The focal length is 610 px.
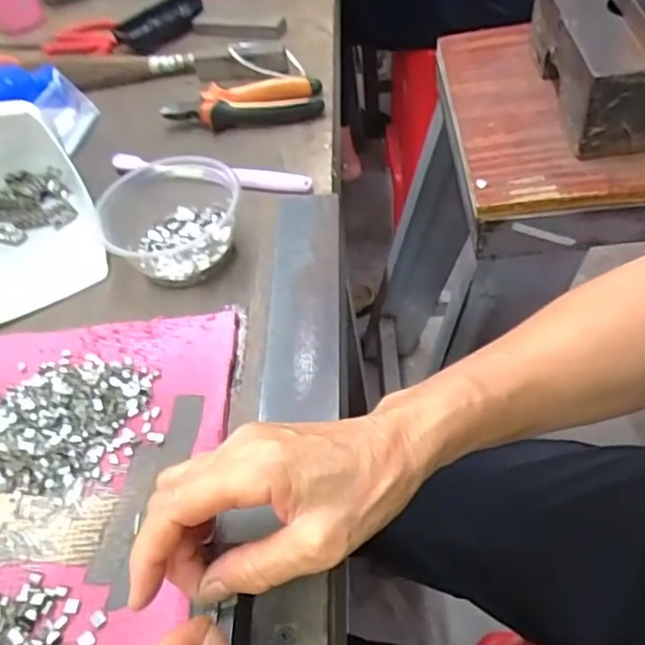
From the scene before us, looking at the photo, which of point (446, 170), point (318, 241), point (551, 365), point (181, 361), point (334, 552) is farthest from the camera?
point (446, 170)

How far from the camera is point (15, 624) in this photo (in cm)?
30.0

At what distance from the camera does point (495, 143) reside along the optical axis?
22.32 inches

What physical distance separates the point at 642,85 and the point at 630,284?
0.788ft

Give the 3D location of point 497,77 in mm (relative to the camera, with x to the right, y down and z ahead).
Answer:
(182, -256, 633)

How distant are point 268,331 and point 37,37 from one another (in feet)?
2.003

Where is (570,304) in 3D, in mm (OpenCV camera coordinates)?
(138, -10, 337)

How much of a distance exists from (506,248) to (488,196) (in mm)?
55

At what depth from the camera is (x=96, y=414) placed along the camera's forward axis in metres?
0.370

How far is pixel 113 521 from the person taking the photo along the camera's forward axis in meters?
0.335

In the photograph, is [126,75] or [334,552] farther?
[126,75]

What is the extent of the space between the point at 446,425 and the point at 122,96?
545 mm

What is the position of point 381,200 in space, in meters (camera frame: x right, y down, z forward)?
(0.152, -0.315, 1.570)

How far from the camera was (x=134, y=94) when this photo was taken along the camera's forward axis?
2.148 feet

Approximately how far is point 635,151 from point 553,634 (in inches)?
15.70

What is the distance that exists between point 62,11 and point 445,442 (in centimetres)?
85.3

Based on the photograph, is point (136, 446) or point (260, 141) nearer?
point (136, 446)

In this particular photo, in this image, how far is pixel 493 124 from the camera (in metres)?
0.584

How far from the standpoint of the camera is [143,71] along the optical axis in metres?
0.651

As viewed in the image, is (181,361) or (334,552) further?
(181,361)

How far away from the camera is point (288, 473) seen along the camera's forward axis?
0.249 metres

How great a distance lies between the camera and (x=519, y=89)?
61.1 centimetres

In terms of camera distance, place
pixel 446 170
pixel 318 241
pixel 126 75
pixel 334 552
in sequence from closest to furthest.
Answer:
pixel 334 552
pixel 318 241
pixel 126 75
pixel 446 170
